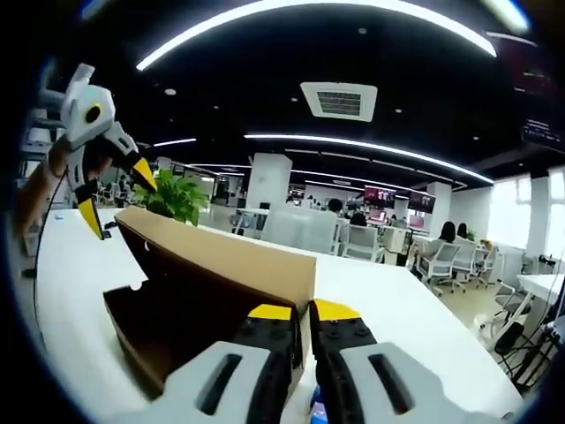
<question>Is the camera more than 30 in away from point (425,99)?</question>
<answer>Yes.</answer>
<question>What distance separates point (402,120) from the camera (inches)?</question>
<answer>96.0 in.</answer>
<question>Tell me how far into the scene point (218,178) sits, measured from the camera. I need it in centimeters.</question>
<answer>460.3 cm.</answer>
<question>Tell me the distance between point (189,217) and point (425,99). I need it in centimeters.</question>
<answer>289.8 cm.</answer>
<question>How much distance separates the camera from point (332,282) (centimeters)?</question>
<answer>64.6 cm.</answer>
